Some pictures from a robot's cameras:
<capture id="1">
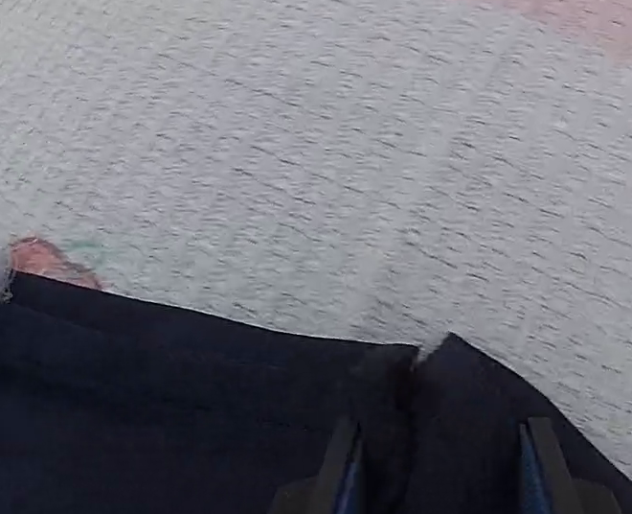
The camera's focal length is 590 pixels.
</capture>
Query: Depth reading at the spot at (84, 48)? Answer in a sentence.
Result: The distance between the lens and the spot at (84, 48) is 0.19m.
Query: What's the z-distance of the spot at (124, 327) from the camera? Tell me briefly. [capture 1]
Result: The depth at the spot at (124, 327) is 0.15m.
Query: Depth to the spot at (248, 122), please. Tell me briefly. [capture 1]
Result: The spot at (248, 122) is at a depth of 0.17m.
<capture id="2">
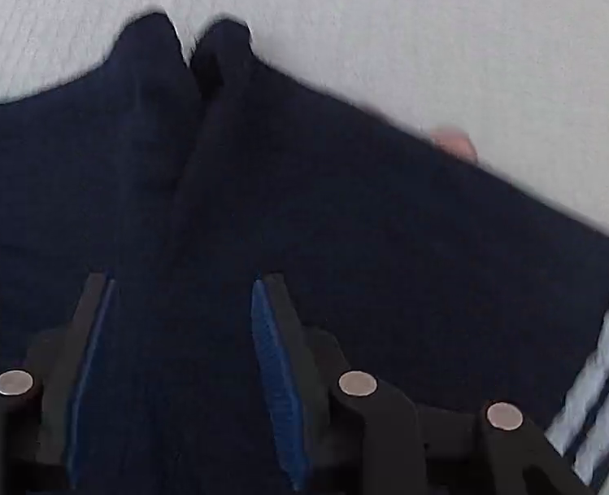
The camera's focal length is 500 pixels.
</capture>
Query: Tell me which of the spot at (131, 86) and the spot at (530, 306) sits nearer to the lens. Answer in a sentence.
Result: Weighing the spot at (131, 86) against the spot at (530, 306) for camera distance, the nearer is the spot at (530, 306).
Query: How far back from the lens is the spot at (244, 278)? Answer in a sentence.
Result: Relative to the camera, the spot at (244, 278) sits at a depth of 0.16m.
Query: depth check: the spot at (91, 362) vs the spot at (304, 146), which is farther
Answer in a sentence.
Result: Comparing the spot at (91, 362) with the spot at (304, 146), the object at greater depth is the spot at (304, 146).
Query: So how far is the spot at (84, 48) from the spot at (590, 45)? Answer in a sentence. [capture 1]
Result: Between the spot at (84, 48) and the spot at (590, 45), the distance is 0.17m.
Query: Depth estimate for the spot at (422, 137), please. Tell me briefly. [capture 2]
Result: From the lens, the spot at (422, 137) is about 0.16m away.
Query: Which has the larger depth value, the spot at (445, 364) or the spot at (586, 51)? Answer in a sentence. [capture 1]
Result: Looking at the spot at (445, 364) and the spot at (586, 51), the one further back is the spot at (586, 51).
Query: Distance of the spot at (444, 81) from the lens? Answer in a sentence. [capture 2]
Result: Relative to the camera, the spot at (444, 81) sits at a depth of 0.16m.
